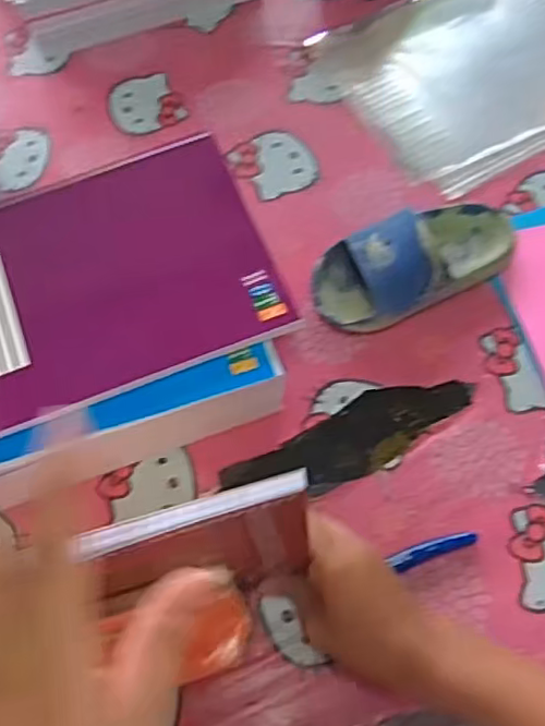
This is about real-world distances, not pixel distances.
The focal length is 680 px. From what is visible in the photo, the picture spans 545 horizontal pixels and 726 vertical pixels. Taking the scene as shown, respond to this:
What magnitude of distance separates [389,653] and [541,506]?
177mm

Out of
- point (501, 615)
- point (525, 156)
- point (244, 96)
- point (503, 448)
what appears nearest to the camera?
point (501, 615)

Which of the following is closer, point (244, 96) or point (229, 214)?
point (229, 214)

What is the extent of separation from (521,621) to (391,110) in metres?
0.484

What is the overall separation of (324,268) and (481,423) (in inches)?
7.14

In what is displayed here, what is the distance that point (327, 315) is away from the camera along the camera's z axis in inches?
22.45

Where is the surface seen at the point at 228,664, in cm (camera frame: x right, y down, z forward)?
(-3.1, 20.6, 45.5)

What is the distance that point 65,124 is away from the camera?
71.7cm

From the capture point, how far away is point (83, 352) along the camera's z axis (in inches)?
19.91

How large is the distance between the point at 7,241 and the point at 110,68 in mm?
311

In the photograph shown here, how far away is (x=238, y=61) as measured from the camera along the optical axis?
0.736 meters

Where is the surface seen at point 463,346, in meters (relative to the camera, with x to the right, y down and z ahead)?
(0.156, -0.012, 0.566)

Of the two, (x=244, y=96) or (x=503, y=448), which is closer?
(x=503, y=448)

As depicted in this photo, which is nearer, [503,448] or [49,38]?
[503,448]

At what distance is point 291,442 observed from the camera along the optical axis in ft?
1.741

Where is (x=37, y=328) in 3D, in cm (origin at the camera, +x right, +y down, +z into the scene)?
(-17.6, -2.4, 50.9)

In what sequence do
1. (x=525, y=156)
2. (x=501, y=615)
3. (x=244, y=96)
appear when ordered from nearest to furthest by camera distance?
(x=501, y=615), (x=525, y=156), (x=244, y=96)

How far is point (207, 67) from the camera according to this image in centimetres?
73.3

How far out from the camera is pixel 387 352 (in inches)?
22.28

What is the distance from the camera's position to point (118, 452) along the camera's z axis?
1.734 feet

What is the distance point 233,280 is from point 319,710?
308 millimetres

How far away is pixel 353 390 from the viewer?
54.7 cm

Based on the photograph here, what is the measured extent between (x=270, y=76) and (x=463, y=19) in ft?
0.688
